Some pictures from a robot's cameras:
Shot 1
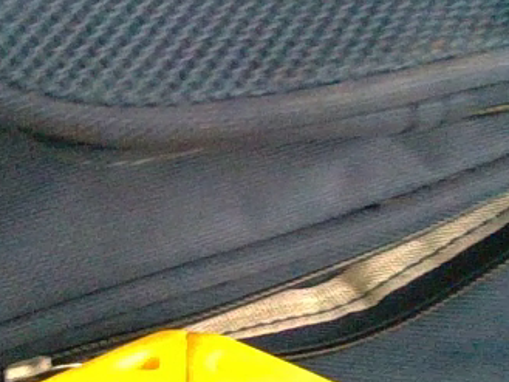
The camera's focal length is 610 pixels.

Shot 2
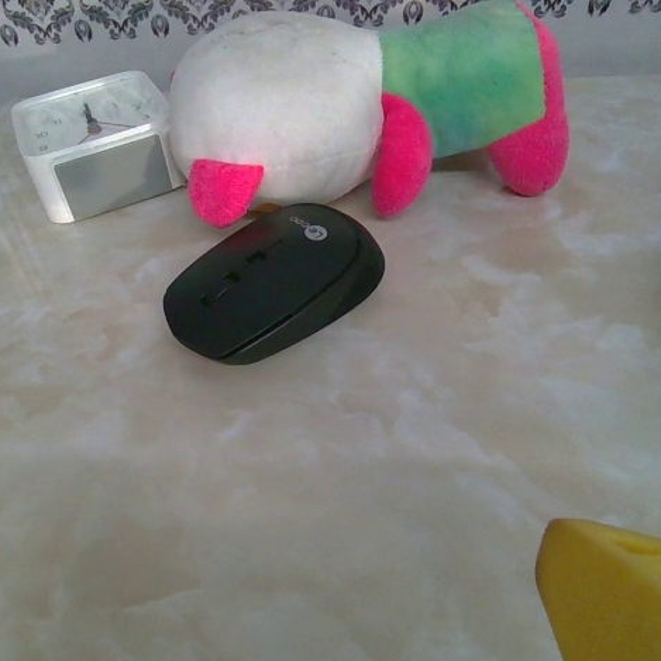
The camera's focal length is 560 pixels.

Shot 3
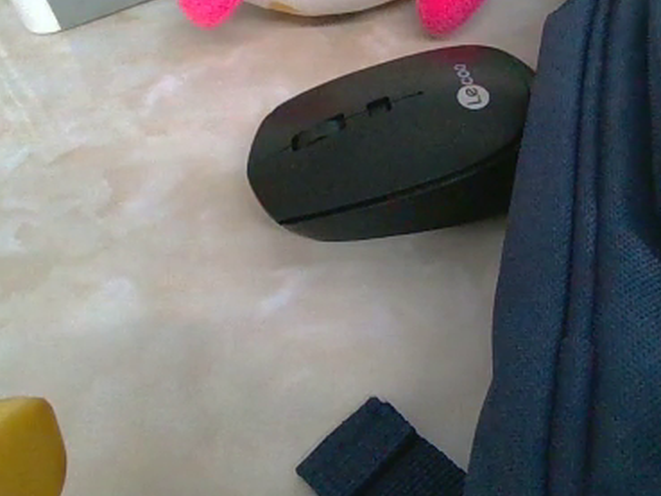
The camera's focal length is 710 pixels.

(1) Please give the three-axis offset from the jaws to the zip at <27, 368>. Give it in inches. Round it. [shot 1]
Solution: Move 1 inch to the left, 0 inches down and 0 inches forward.
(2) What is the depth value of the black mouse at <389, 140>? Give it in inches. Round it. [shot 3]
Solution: That's 8 inches.
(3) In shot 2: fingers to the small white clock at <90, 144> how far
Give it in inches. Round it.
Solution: The fingertips are 10 inches from the small white clock at <90, 144>.
